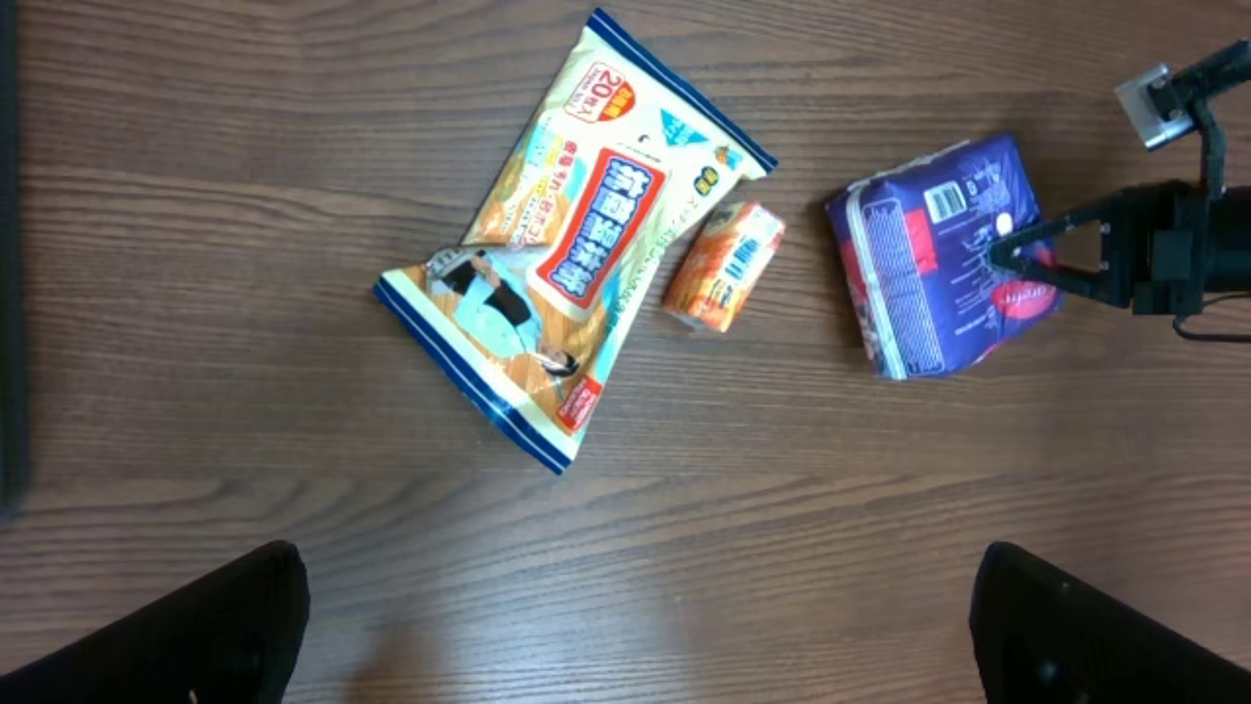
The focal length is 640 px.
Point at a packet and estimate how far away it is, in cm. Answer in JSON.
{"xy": [919, 218], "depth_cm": 37.1}
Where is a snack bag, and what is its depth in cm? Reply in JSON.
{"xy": [515, 306], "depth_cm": 33.3}
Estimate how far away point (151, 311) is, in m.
0.332
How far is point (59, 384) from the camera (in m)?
0.325
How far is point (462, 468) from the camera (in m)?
0.377
